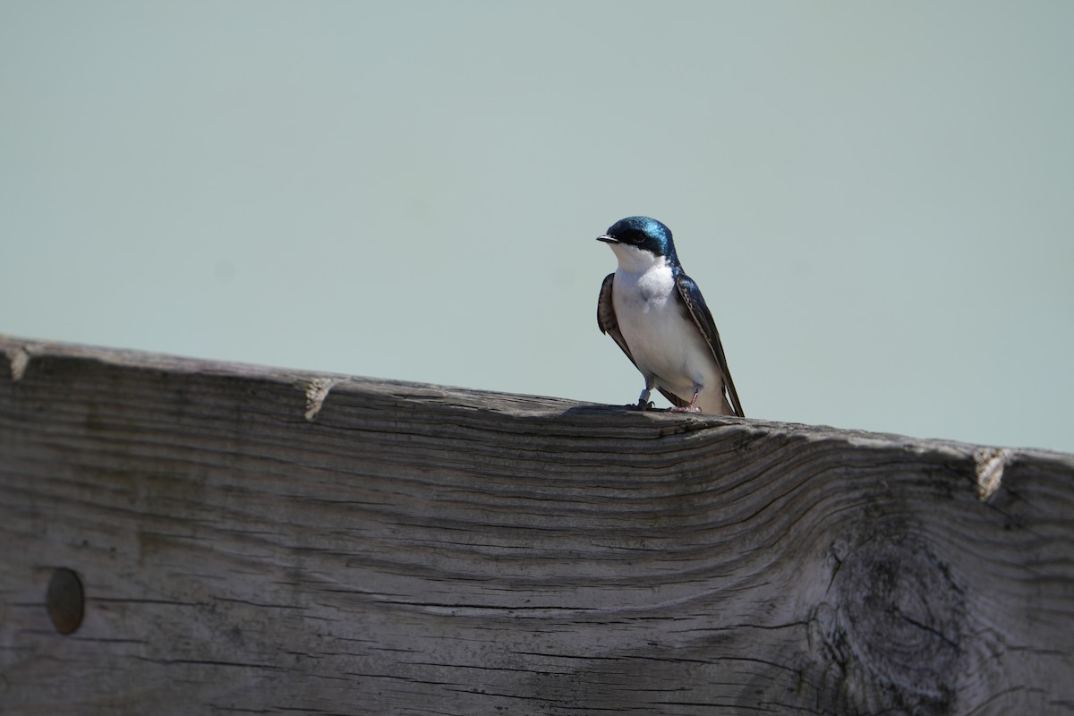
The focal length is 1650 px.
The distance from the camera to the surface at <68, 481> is 94 centimeters.
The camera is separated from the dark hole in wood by 93 centimeters.
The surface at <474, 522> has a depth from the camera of 88 centimeters.
